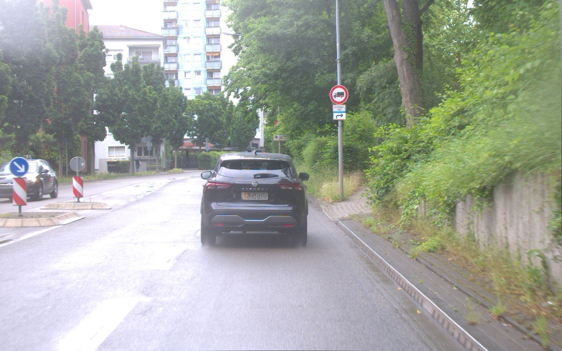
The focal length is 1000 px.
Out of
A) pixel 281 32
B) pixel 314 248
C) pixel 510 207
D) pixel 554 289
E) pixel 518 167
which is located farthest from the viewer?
pixel 281 32

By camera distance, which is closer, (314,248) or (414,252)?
(414,252)

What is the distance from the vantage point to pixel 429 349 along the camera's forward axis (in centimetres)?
806

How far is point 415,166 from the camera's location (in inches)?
753

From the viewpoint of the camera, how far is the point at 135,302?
10.4 metres

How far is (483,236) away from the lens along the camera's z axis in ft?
40.3

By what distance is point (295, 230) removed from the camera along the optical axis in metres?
16.2

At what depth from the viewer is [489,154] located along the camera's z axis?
439 inches

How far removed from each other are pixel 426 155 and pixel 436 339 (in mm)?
10417

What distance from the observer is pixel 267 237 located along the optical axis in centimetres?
1603

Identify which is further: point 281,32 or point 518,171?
point 281,32

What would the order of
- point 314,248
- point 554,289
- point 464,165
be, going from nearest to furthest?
point 554,289
point 464,165
point 314,248

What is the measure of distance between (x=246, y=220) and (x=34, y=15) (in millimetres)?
44137

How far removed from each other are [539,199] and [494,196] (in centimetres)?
169

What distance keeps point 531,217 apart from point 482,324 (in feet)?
5.60

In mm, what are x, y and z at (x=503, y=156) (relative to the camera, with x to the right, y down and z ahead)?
(2308, -157, 10300)

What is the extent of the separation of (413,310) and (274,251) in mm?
6164

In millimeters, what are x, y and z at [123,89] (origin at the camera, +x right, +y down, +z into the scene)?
(-11840, -6224, 76333)

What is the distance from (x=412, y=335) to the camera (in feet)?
28.2

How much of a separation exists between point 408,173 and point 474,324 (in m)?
11.2

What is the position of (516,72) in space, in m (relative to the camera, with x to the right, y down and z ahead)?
(3.15, -1.31, 13.29)

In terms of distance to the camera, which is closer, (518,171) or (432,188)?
(518,171)

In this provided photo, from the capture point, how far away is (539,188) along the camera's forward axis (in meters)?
9.63
